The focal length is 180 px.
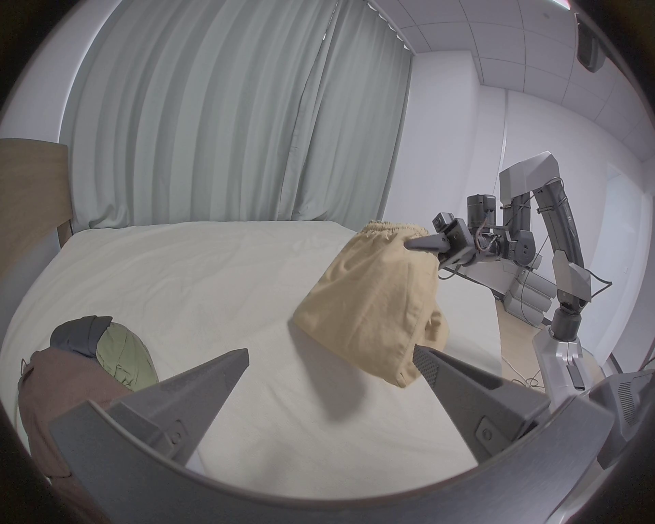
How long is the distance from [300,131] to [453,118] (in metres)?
1.847

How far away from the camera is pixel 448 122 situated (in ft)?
4.793

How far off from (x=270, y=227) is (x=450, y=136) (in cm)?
221.9

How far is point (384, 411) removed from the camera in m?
0.222

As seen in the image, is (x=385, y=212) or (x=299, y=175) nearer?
(x=299, y=175)

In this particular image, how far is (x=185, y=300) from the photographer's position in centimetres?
34.3

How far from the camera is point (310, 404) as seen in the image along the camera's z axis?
0.222 m

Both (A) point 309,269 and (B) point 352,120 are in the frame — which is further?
(B) point 352,120

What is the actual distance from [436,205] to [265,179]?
1.871 m

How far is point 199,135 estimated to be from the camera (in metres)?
0.735

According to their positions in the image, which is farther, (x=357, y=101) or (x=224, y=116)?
(x=357, y=101)

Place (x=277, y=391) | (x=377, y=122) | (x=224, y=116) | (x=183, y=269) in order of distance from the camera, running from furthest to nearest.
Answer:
(x=377, y=122) > (x=224, y=116) > (x=183, y=269) > (x=277, y=391)

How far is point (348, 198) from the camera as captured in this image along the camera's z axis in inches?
68.43

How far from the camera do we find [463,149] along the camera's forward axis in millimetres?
1501

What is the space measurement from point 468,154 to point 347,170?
156.1 centimetres

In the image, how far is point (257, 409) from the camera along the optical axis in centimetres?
19.6

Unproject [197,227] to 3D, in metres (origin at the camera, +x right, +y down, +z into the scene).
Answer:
(-0.709, -0.193, 0.826)

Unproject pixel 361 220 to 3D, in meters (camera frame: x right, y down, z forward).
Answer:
(0.401, -0.493, 2.006)

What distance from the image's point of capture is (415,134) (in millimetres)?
1701

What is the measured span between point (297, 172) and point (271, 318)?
1181 mm

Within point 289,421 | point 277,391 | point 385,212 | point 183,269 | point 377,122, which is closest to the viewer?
point 289,421

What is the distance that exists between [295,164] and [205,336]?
1263mm

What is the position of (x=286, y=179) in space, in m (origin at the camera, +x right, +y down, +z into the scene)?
(-0.306, -0.613, 1.224)
